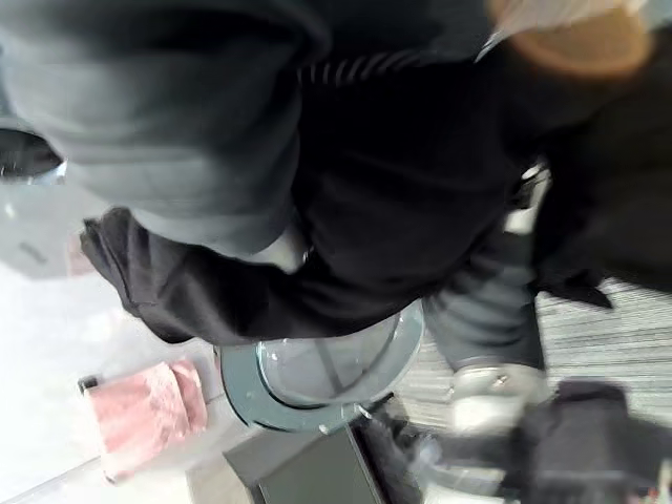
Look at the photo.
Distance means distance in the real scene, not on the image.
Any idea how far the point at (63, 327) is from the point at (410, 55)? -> Estimated: 1.394 metres.
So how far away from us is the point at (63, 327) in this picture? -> Approximately 1.138 metres.
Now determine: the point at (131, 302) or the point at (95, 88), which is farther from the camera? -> The point at (131, 302) is deeper.
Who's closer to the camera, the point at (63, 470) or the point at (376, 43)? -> The point at (376, 43) is the nearer one.
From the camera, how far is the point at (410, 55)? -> Its depth is about 0.110 metres.
